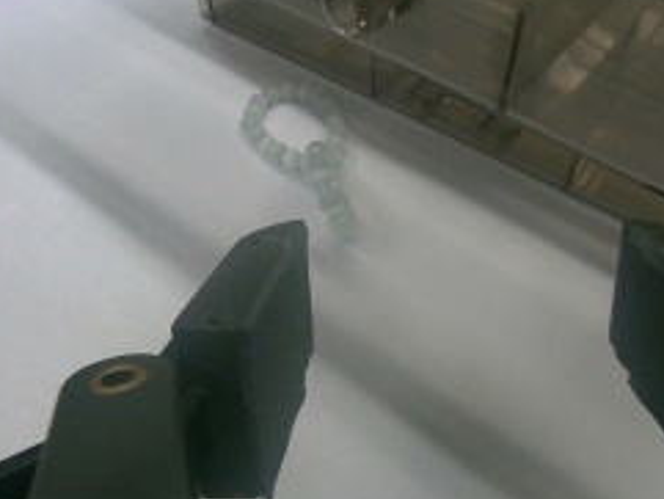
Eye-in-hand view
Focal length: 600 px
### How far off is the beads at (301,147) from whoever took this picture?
19.4 centimeters.

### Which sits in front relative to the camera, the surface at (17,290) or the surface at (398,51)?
The surface at (398,51).

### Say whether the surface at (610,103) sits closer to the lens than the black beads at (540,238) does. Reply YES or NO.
Not in view.

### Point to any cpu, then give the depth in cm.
Not found.

